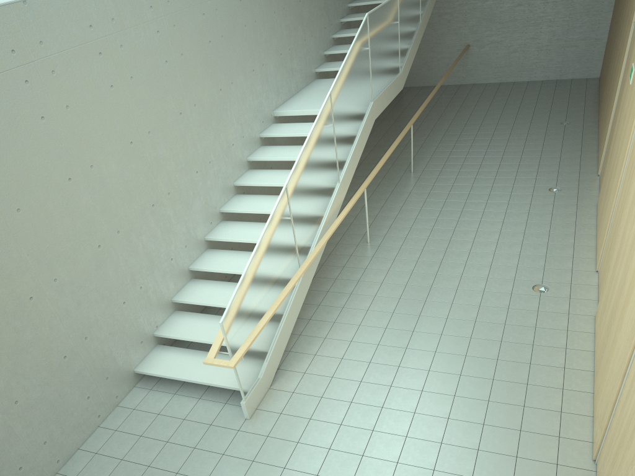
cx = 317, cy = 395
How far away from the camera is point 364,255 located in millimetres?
7519

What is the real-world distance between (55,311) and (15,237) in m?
0.72

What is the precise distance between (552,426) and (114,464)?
4.13 m

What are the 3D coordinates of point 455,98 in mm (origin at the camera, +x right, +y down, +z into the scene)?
(3290, -7079, 12561)

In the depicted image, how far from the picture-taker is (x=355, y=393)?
542cm

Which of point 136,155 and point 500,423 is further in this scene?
point 136,155

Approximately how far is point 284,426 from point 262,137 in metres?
4.75

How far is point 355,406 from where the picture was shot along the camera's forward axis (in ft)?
17.3

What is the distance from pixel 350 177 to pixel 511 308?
2731 mm

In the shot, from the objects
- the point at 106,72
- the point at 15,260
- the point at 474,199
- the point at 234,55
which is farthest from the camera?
the point at 474,199

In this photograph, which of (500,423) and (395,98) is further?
(395,98)

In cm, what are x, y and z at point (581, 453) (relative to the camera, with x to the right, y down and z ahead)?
(225, 50, 449)

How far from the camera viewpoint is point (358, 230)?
8132 mm

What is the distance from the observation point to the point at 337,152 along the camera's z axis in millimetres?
6452

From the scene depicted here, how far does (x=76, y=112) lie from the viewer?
15.4ft

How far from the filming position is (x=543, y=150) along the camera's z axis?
9524 mm

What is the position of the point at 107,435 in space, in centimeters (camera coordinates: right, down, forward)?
(-216, 41, 543)

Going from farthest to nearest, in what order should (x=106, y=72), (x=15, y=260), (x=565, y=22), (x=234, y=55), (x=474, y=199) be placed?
(x=565, y=22) > (x=474, y=199) > (x=234, y=55) > (x=106, y=72) > (x=15, y=260)

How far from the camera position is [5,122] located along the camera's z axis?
4.11 m

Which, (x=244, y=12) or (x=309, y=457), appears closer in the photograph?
(x=309, y=457)

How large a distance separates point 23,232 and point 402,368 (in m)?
3.72

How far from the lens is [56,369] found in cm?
493

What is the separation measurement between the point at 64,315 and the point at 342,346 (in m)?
2.88
